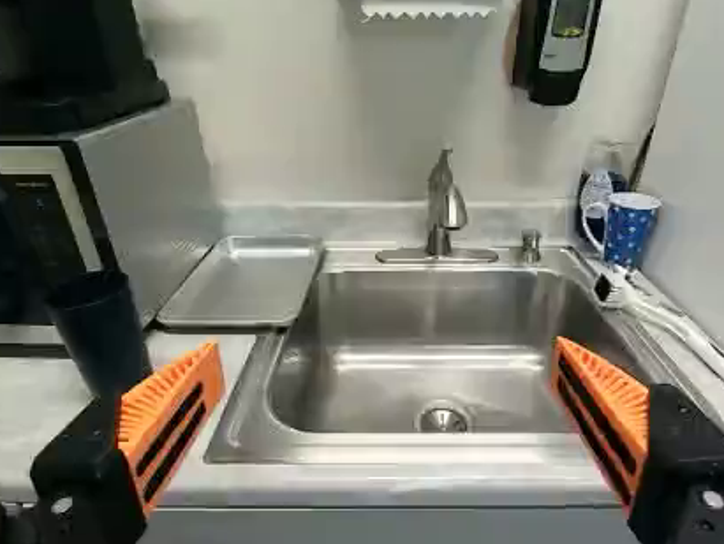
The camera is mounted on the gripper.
the sink at [404, 305] distance to camera (cm): 82.7
the tray at [242, 289] depth from viewpoint (cm): 75.6
farther from camera (the surface at [81, 11] vs the surface at [617, 46]): surface at [617, 46]
